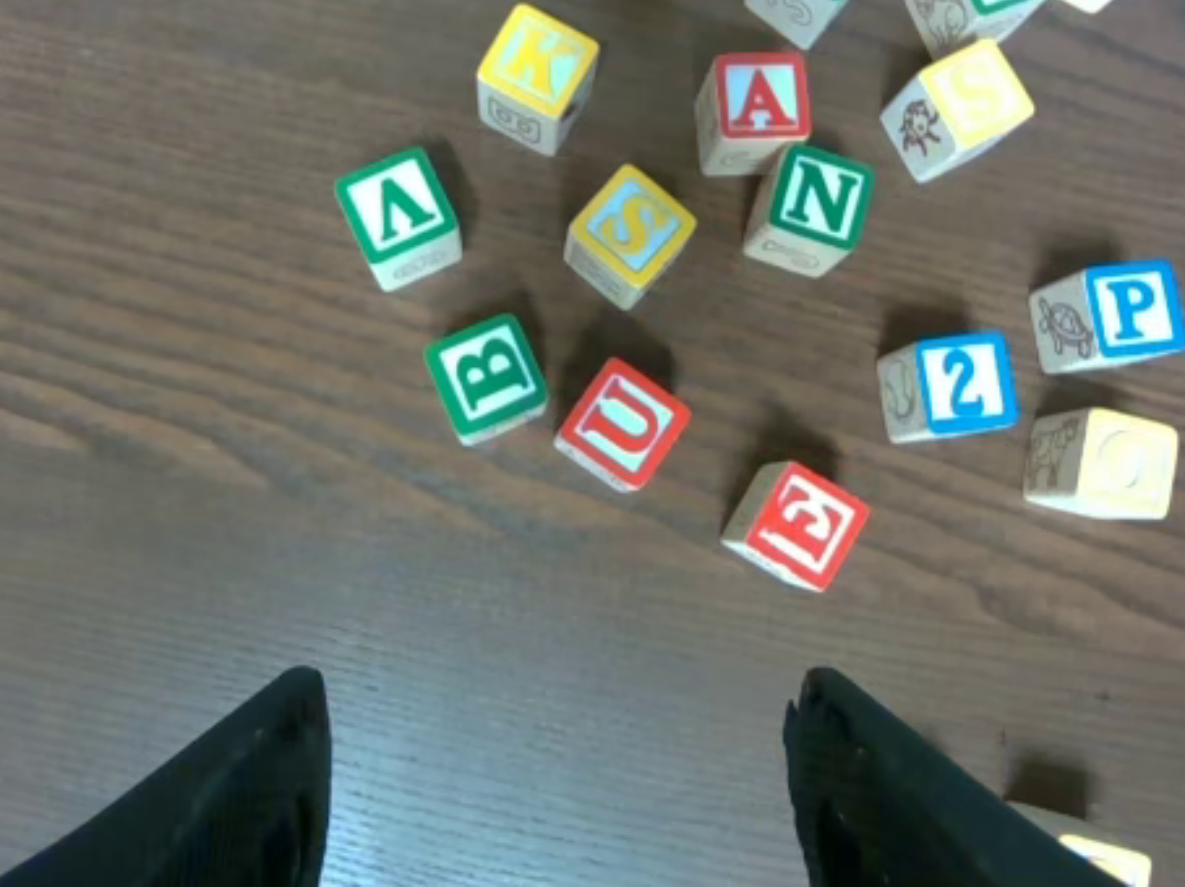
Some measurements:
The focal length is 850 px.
Prompt: Turn the image a quarter turn anticlockwise: which of the red-edged block at (630, 418) or the yellow-topped cube at (972, 82) is then nearer the right-hand edge?
Response: The red-edged block

Prompt: For someone standing opposite the camera and facing it, is the yellow cube at (1105, 452) to their right or left of the red-edged block at (630, 418)?
Response: Left

Prompt: Coming at the yellow cube at (1105, 452) from the side opposite the yellow-faced cube at (635, 225): is that the right or left in the camera image?
Response: Right

Prompt: Suppose the yellow-faced cube at (635, 225) stays put and the yellow-topped cube at (972, 82) gets nudged away from it. Seen from the camera, does the yellow-topped cube at (972, 82) slide right or left?
Response: Right

Prompt: Which way should the yellow-topped cube at (972, 82) be pushed to move it toward the nearest side edge of the photo, left or right?
Response: Right

